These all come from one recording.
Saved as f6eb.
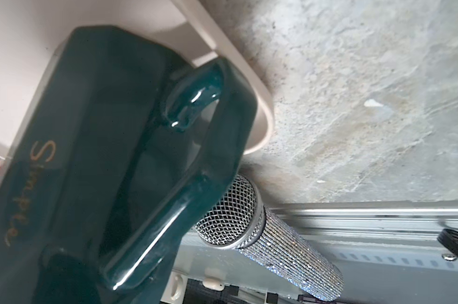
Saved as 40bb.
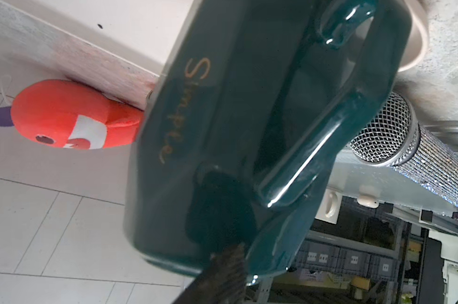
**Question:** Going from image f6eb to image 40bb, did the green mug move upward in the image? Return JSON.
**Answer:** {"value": "yes"}

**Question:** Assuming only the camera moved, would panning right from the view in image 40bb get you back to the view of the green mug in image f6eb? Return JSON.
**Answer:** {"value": "yes"}

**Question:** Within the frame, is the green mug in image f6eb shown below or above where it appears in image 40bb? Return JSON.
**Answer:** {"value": "below"}

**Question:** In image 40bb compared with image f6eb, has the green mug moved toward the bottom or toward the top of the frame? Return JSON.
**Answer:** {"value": "toward the top"}

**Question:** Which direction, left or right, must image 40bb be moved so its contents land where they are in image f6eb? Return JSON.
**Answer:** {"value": "left"}

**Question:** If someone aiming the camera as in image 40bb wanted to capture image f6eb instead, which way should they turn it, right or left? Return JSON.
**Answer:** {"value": "right"}

